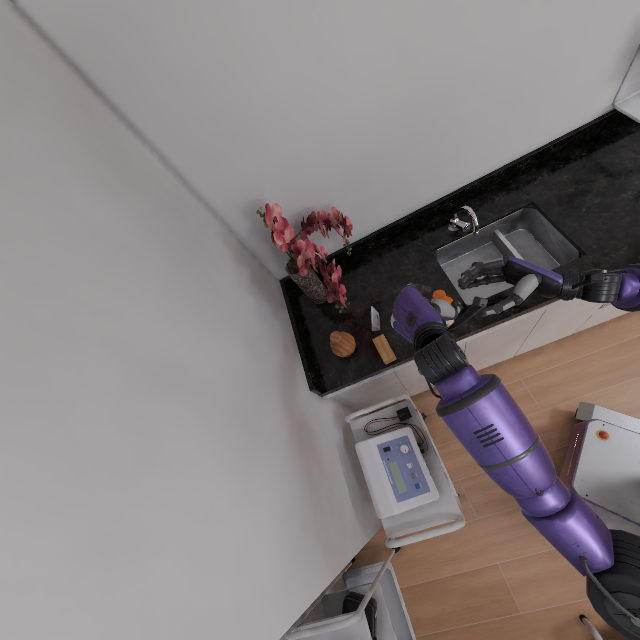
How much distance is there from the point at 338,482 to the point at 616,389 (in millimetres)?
1709

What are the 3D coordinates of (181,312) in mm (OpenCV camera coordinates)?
(-295, -16, 629)

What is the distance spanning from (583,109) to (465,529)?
2.046 metres

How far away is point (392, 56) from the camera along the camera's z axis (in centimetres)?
80.5

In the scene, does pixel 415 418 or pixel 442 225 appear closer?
pixel 415 418

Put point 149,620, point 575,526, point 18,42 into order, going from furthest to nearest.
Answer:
1. point 18,42
2. point 575,526
3. point 149,620

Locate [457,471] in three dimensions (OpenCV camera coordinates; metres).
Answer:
(0.821, 0.905, 1.761)

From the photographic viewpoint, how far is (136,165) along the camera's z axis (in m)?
0.714

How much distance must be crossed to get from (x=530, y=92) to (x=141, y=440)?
147.6 centimetres

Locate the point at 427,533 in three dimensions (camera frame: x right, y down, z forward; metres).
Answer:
(0.357, 0.709, 0.979)

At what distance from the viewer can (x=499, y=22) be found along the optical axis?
809 millimetres

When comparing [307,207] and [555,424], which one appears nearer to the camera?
[307,207]

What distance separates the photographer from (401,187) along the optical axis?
3.894 ft

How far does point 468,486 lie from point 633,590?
144.0 cm

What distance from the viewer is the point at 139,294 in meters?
0.538

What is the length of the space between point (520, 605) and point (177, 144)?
2.444 m

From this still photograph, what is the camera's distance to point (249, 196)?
3.389ft

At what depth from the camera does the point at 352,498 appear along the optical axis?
1090 millimetres

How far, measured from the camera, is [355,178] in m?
1.092

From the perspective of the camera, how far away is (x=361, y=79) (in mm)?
830

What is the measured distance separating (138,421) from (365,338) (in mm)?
950

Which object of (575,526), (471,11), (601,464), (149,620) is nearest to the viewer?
(149,620)
